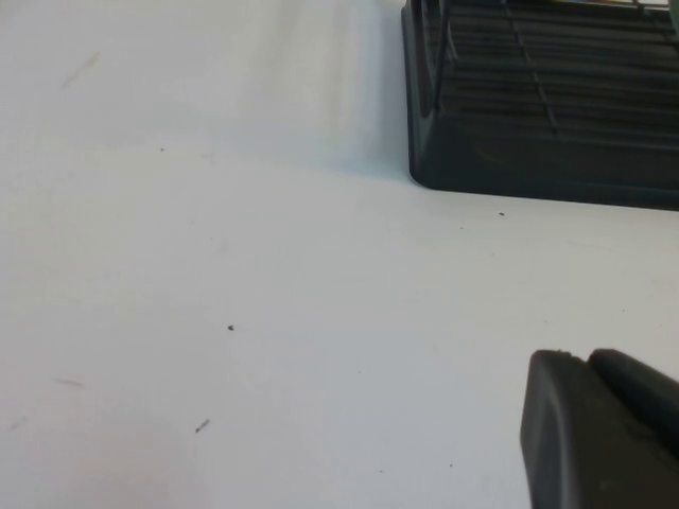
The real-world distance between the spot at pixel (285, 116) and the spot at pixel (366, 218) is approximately 0.119m.
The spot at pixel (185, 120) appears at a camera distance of 0.436m.
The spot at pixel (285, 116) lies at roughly 0.441m from the camera.
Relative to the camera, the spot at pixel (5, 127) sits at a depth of 0.426m.
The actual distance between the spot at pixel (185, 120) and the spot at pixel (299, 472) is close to 0.269m.
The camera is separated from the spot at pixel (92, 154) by 0.406m.
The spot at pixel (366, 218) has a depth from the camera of 0.365m.
